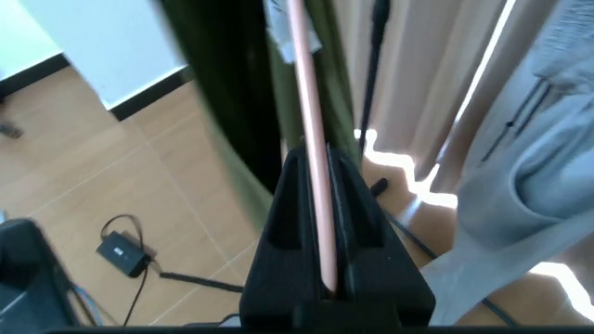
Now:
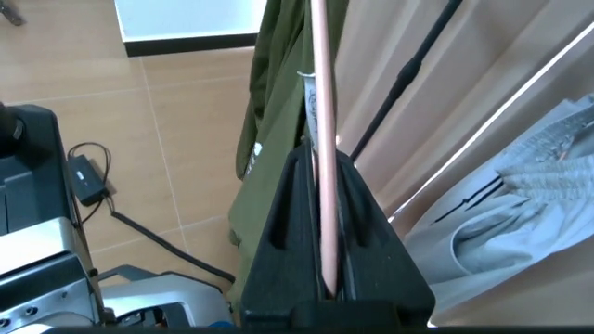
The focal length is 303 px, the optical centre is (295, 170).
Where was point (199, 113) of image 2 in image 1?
[202, 146]
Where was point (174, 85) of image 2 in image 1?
[169, 130]
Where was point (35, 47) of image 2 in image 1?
[39, 150]
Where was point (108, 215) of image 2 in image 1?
[157, 279]
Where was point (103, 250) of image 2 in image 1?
[164, 315]
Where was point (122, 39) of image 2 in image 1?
[107, 108]
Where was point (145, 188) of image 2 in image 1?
[181, 239]
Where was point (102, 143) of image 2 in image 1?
[127, 212]
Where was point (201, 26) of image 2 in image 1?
[172, 62]
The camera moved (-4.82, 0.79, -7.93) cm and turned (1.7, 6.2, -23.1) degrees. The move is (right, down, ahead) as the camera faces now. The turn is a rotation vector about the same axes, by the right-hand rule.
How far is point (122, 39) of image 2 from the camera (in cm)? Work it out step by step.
Same point in image 1: (107, 108)
Lens distortion: small
With the camera's turn undone = (107, 108) rotated by (-1.7, -6.2, 23.1) degrees = (103, 33)
Parallax in x = 103 − 122 = -19 px
Pixels from centre = 103 − 295 = -192 px
Depth = (focal length × move right − pixels from centre × move ahead) ÷ parallax = (303 × (-4.82) − (-192) × (-7.93)) ÷ (-19) = (-1460.46 − 1522.56) ÷ (-19) = -2983.02 ÷ (-19) = 157.0 cm
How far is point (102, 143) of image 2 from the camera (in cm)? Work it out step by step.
Same point in image 1: (127, 212)
Lens distortion: small
With the camera's turn undone = (127, 212) rotated by (-1.7, -6.2, 23.1) degrees = (77, 143)
Parallax in x = 77 − 102 = -25 px
Pixels from centre = 77 − 295 = -218 px
Depth = (focal length × move right − pixels from centre × move ahead) ÷ parallax = (303 × (-4.82) − (-218) × (-7.93)) ÷ (-25) = (-1460.46 − 1728.74) ÷ (-25) = -3189.2 ÷ (-25) = 127.6 cm
